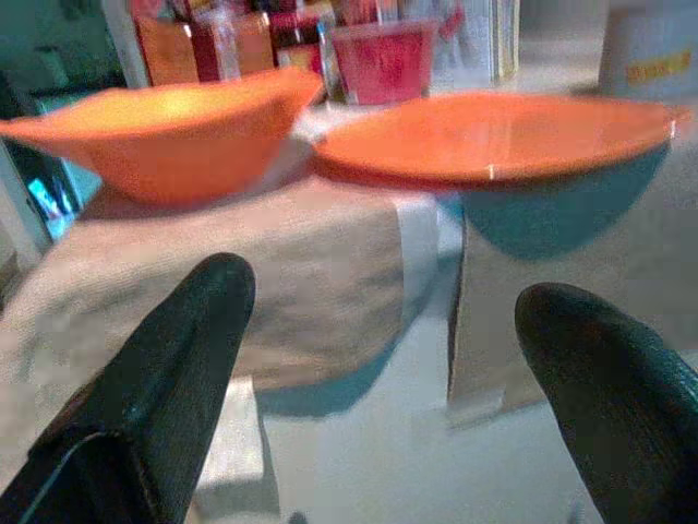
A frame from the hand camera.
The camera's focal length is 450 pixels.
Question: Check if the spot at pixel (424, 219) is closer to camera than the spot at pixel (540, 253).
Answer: Yes

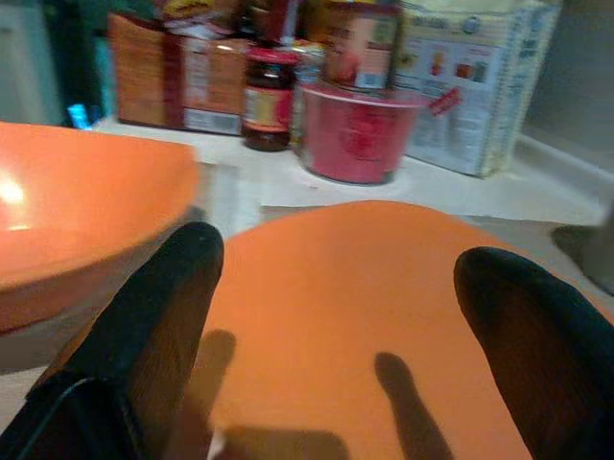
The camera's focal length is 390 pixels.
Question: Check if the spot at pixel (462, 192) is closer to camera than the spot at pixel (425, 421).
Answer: No

